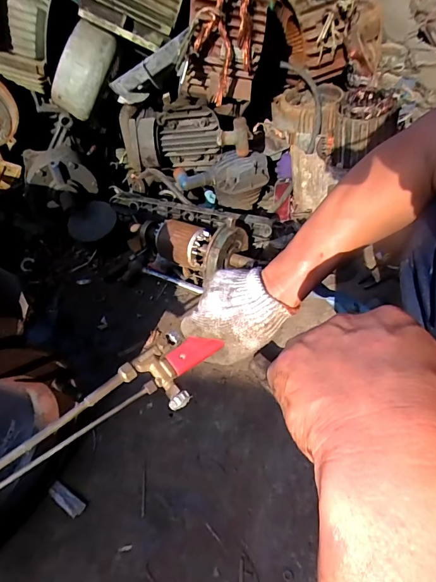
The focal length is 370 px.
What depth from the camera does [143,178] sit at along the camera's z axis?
3.418 feet

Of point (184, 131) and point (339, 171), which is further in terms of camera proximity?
point (184, 131)

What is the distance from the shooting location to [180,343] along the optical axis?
1.436 ft

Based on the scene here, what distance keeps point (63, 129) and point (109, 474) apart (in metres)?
0.85

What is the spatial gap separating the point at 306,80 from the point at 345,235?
91.5 centimetres

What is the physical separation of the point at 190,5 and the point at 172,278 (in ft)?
2.11

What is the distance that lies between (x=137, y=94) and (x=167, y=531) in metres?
0.95

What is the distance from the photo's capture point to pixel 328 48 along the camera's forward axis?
3.292 ft

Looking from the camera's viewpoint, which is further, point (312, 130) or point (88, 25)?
point (312, 130)

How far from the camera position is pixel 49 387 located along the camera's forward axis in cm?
55.1

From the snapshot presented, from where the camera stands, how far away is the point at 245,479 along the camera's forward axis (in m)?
0.64

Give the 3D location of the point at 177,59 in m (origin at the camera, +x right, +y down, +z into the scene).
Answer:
(-0.092, -0.529, 0.855)

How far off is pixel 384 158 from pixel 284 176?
75.1 centimetres

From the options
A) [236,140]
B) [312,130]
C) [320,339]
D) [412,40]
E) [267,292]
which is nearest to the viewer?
[320,339]

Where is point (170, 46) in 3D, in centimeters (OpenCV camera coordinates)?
(-10.8, -56.1, 85.8)

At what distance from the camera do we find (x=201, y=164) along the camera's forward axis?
100.3 cm

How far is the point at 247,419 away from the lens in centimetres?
70.6

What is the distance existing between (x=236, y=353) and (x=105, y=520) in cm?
41.2

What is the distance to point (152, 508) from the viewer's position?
622 mm

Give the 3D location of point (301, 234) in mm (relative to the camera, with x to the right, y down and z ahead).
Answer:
(93, -63, 415)

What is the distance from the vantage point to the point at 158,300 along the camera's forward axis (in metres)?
0.90

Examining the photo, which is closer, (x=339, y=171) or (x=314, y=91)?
(x=339, y=171)

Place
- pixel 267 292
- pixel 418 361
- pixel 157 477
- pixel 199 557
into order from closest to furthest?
pixel 418 361 < pixel 267 292 < pixel 199 557 < pixel 157 477
